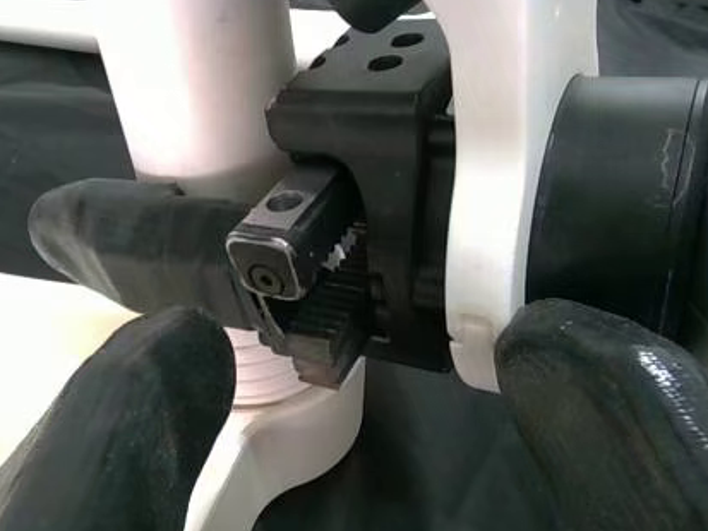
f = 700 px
Calculate the distance from point (126,293) to point (283,199). Give it in cm. Digits only.
Answer: 4.5
Tell me the distance from the viewpoint to point (186,386). Give it in cm. Digits only.
Answer: 8.3
Report the depth value at point (105,201). Give it in cm. Digits only.
Answer: 13.0
If you stretched a string from point (508,331) straight to point (160,381), how long would it be (cm)? Digits only.
Answer: 4.6
